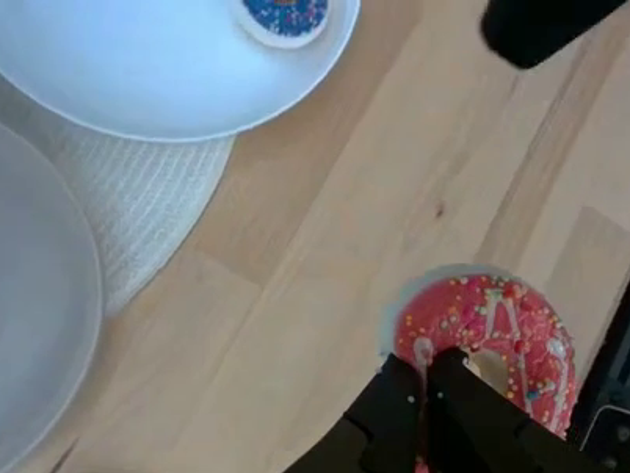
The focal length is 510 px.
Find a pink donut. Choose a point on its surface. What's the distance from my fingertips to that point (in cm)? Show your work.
Where the fingertips would meet: pixel (401, 376), depth ≈ 11.0 cm
Pink donut: pixel (472, 310), depth ≈ 10.2 cm
Forward = object depth - fingertip depth = 10.2 - 11.0 = -0.8 cm
Right of the fingertips ≈ 1.4 cm
Down from the fingertips ≈ -1.4 cm
Distance = √(forward² + right² + down²) = √((-0.8)² + 1.4² + (-1.4)²) = 2.1 cm
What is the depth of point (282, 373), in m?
0.265
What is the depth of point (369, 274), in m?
0.277
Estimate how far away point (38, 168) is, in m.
0.233
